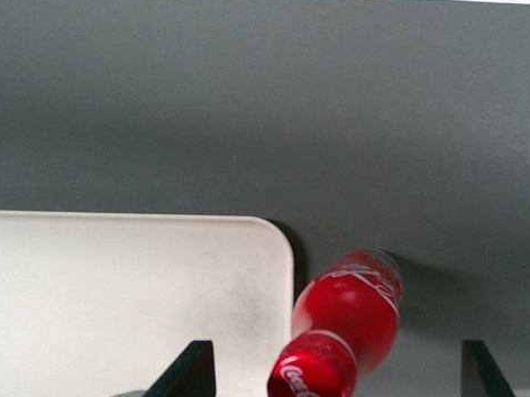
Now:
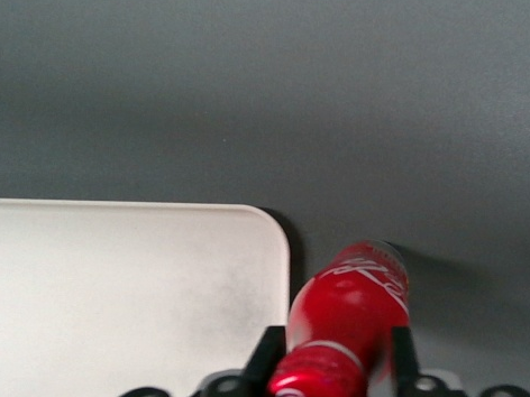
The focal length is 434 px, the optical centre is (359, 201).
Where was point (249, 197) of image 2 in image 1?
[257, 210]
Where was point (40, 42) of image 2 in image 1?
[65, 68]
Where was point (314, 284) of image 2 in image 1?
[315, 285]
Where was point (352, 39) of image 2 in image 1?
[350, 66]
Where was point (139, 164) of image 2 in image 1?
[155, 179]
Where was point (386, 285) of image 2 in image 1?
[378, 287]
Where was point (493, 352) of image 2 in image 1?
hidden
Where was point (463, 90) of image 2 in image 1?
[452, 111]
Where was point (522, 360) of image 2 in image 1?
[508, 359]
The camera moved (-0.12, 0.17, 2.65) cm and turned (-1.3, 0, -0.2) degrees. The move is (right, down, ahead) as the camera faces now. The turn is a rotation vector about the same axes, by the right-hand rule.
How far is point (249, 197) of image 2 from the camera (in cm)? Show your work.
Same point in image 1: (257, 210)
Lens distortion: small
Without the rotation = (257, 210) rotated by (1.3, 0, 0.2) degrees = (257, 200)
Shift in x = 257 − 249 = 8 px, too small to triangulate
Depth by eye ≈ 30.1 cm
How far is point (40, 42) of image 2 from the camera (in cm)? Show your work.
Same point in image 1: (65, 68)
Lens distortion: small
Without the rotation = (65, 68) rotated by (1.3, 0, 0.2) degrees = (63, 56)
Shift in x = 63 − 40 = 23 px
Pixels from centre = 63 − 359 = -296 px
Depth = (focal length × move right − pixels from centre × move ahead) / shift = (434 × (-0.12) − (-296) × 2.65) / 23 = (-52.08 − (-784.4)) / 23 = 732.32 / 23 = 31.8 cm
